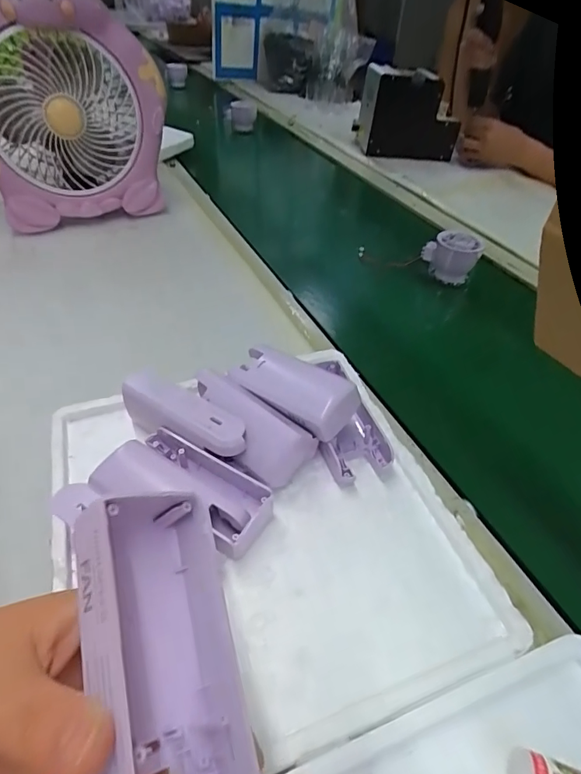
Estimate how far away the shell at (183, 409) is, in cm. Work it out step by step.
Edges: (122, 391), (245, 442)
Actual size ≈ 9.7 cm
Apparent size = √((245 − 122)² + (442 − 391)²) = 133 px
Focal length ≈ 460 px
Depth = focal length × actual size ÷ apparent size = 460 × 9.7 ÷ 133 = 33.5 cm
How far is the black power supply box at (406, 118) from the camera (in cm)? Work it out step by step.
Edges: (352, 125), (460, 125)
Actual size ≈ 22.3 cm
Apparent size = 460 − 352 = 108 px
Depth = focal length × actual size ÷ apparent size = 460 × 22.3 ÷ 108 = 95.0 cm
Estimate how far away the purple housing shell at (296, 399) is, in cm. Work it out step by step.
Edges: (249, 349), (351, 420)
Actual size ≈ 9.4 cm
Apparent size = √((351 − 249)² + (420 − 349)²) = 124 px
Depth = focal length × actual size ÷ apparent size = 460 × 9.4 ÷ 124 = 34.9 cm
